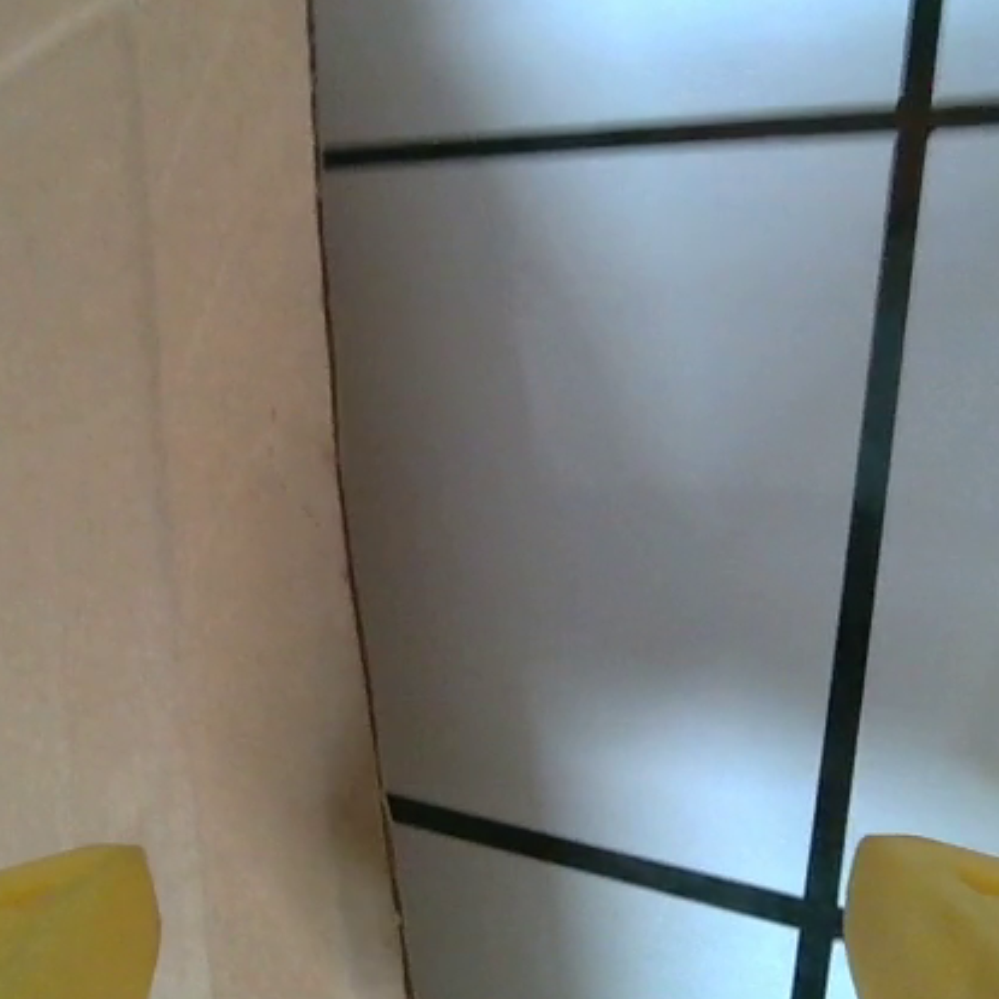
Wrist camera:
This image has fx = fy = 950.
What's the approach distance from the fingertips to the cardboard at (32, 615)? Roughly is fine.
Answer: 0.08 meters
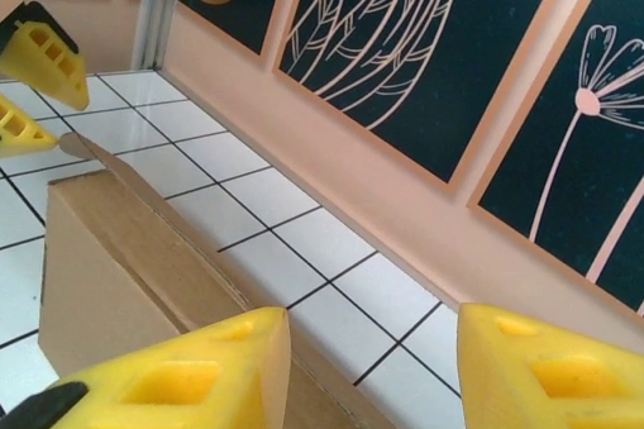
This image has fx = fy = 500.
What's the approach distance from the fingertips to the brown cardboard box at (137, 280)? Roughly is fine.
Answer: 0.15 meters
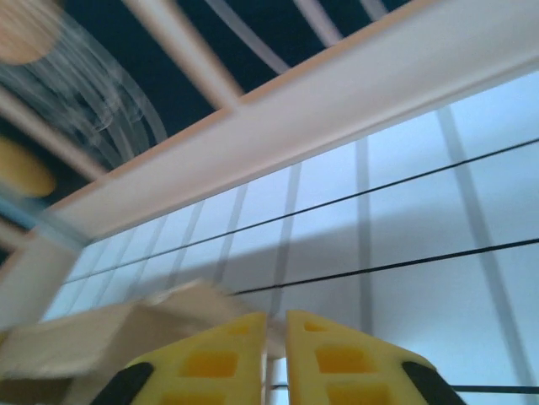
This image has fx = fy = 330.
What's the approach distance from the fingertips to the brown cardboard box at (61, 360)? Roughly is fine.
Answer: 0.08 meters
